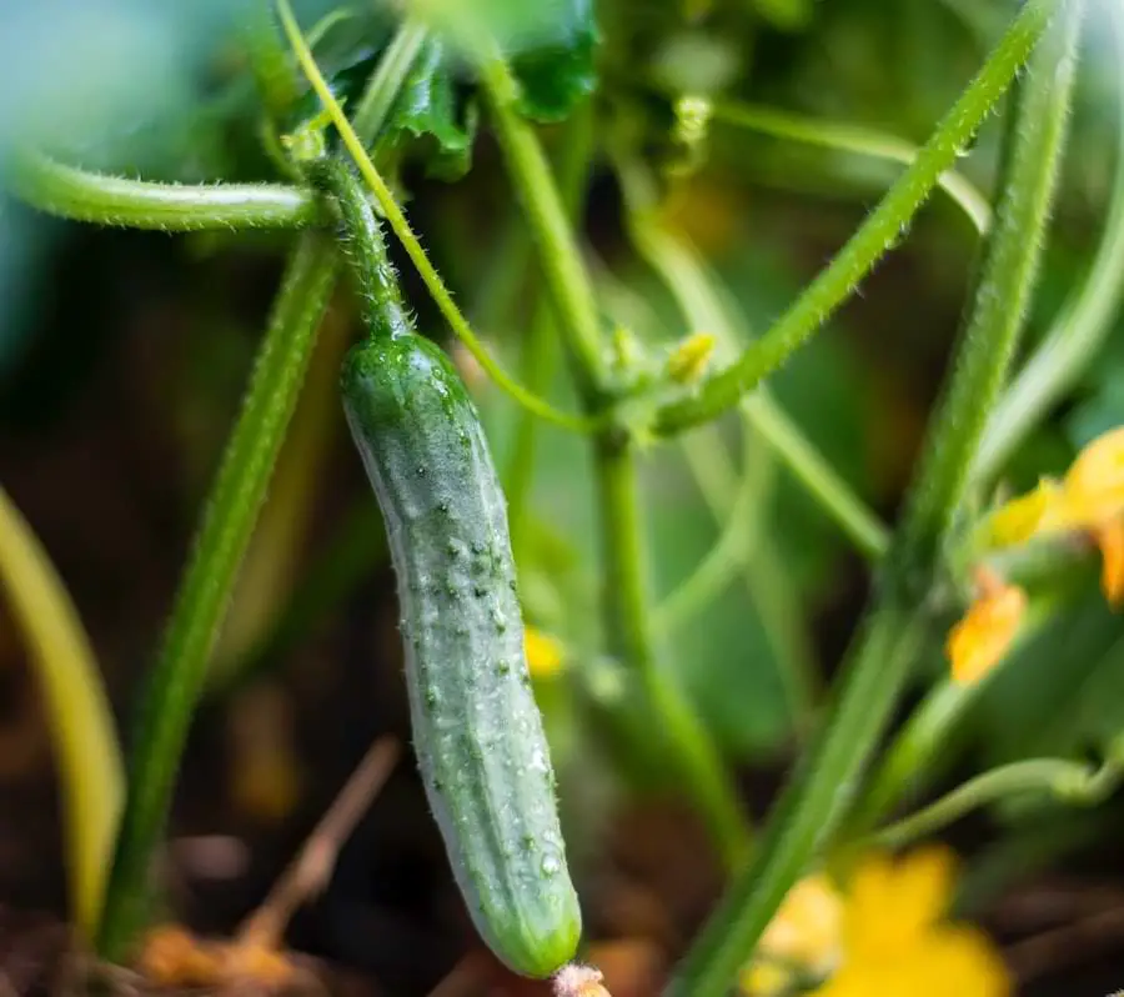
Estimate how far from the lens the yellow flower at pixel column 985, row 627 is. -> 34.8 cm
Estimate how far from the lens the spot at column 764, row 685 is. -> 48.6 cm
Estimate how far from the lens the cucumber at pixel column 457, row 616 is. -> 29.5 cm
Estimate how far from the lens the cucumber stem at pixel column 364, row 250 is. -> 29.8 cm
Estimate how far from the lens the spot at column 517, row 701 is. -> 29.7 cm
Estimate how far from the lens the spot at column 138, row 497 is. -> 51.4 cm
